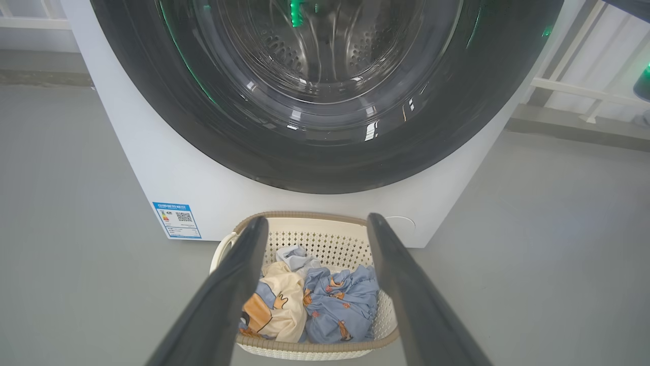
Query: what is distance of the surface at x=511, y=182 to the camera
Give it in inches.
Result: 34.5 in, roughly.
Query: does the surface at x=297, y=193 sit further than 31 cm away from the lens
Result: Yes.
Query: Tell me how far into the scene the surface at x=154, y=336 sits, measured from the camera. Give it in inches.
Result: Roughly 15.9 in.
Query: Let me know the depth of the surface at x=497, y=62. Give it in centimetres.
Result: Estimated at 27.2 cm.
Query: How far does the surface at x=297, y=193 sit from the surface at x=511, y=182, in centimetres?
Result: Approximately 83.3 cm.
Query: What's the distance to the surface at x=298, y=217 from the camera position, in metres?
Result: It's roughly 0.471 m from the lens.
